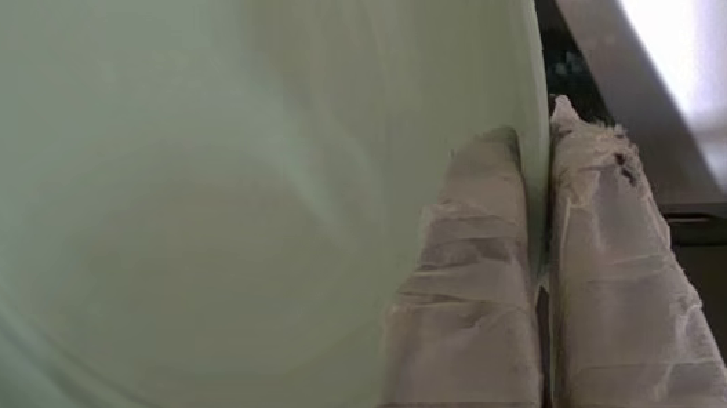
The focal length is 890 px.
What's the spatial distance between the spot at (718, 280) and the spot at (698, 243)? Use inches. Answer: 0.5
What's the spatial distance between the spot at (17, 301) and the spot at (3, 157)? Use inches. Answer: 1.4
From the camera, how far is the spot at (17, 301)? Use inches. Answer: 9.1
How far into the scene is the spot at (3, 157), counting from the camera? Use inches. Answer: 9.0
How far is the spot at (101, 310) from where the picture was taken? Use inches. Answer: 9.1
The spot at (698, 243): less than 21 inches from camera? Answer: Yep
